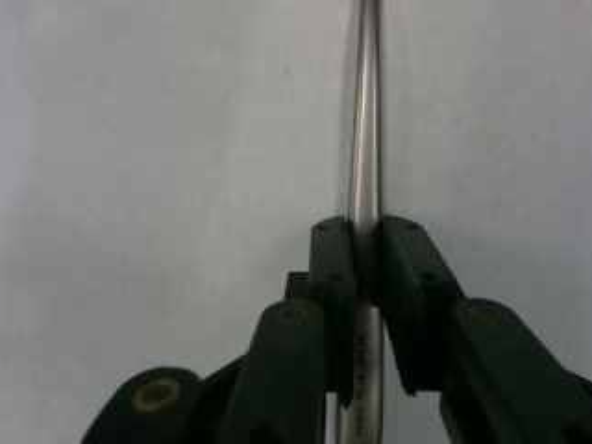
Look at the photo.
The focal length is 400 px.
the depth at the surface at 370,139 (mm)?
105 mm

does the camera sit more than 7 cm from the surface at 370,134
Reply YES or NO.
YES

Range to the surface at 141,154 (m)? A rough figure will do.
0.11 m

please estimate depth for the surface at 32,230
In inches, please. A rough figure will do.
5 in

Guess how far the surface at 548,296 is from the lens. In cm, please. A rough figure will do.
11 cm

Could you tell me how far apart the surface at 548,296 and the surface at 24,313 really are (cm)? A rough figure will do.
15 cm

